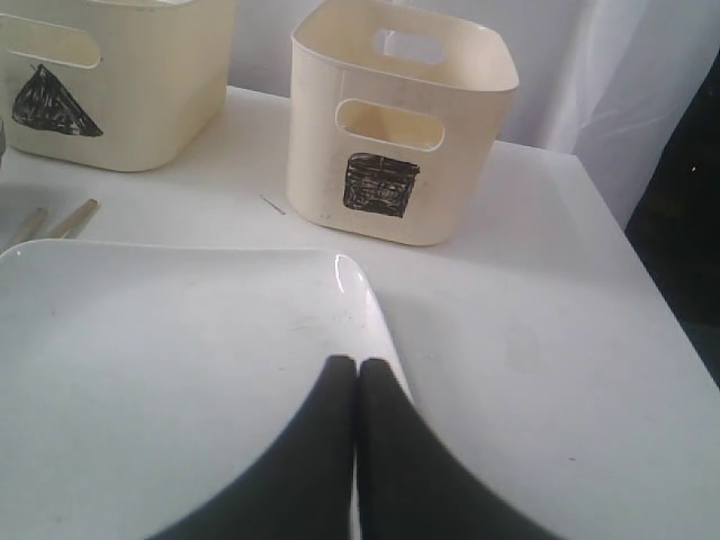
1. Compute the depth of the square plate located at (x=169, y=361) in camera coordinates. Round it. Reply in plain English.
The z-distance from the camera to the square plate located at (x=169, y=361) is 33 cm.
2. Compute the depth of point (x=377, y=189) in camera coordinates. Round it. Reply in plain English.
The z-distance from the camera to point (x=377, y=189) is 43 cm.
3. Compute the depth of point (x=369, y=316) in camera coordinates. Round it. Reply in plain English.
The z-distance from the camera to point (x=369, y=316) is 38 cm.
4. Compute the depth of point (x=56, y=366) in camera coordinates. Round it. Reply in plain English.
The z-distance from the camera to point (x=56, y=366) is 31 cm.
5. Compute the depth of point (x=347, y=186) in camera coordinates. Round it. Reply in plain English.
The z-distance from the camera to point (x=347, y=186) is 43 cm.
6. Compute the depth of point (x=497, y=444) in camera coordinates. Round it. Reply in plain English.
The z-distance from the camera to point (x=497, y=444) is 31 cm.
